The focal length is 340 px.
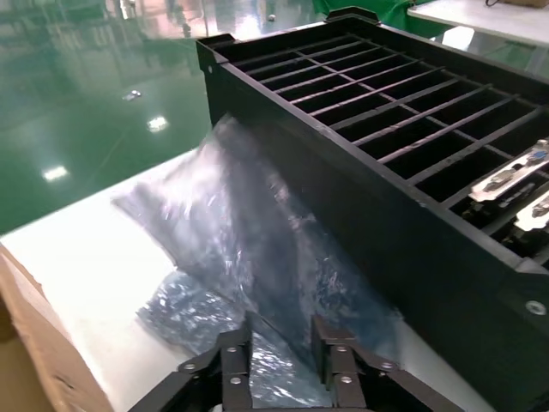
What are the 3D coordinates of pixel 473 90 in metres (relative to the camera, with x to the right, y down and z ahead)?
(0.284, -0.161, 0.472)

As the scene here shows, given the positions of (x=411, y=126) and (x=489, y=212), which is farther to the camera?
(x=411, y=126)

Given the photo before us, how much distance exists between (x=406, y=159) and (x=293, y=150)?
0.412 ft

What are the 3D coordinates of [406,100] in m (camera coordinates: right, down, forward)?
(0.179, -0.138, 0.448)

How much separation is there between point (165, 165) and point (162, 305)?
10.40 inches

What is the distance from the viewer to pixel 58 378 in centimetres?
16.9

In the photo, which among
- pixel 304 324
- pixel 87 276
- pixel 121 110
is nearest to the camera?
pixel 304 324

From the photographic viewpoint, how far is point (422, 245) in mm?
287

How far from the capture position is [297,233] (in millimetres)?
410

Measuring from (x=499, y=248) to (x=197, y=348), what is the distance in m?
0.27

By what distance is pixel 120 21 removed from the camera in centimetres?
379.8

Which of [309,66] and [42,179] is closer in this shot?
[309,66]

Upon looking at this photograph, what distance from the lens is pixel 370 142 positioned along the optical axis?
37.8 cm

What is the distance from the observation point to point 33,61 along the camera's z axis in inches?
116.01

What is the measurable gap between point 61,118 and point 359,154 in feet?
8.39

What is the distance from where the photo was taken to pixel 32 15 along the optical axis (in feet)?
12.50

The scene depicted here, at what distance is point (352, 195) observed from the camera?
1.125 feet

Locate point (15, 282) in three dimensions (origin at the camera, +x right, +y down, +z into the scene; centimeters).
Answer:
(-16.8, 5.1, 21.8)

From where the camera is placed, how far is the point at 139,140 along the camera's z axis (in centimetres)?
212.5

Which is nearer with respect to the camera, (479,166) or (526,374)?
(526,374)

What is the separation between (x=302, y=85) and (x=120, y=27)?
3.98 metres

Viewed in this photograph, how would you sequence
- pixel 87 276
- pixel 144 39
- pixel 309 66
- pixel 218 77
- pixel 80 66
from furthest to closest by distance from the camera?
pixel 144 39, pixel 80 66, pixel 309 66, pixel 218 77, pixel 87 276

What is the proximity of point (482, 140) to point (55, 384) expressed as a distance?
1.400ft
